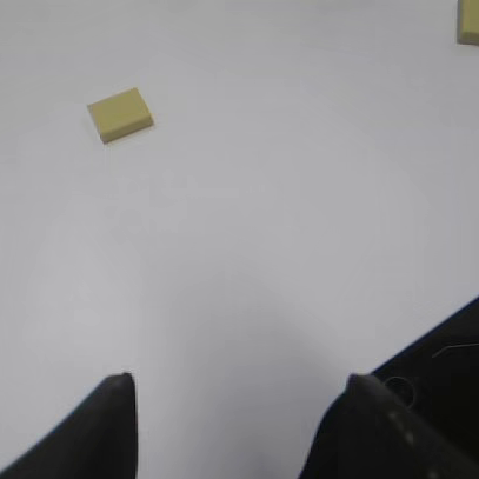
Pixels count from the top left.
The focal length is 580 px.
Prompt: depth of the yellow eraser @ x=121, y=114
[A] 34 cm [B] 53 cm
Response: [A]

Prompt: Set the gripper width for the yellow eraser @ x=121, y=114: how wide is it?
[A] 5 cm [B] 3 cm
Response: [B]

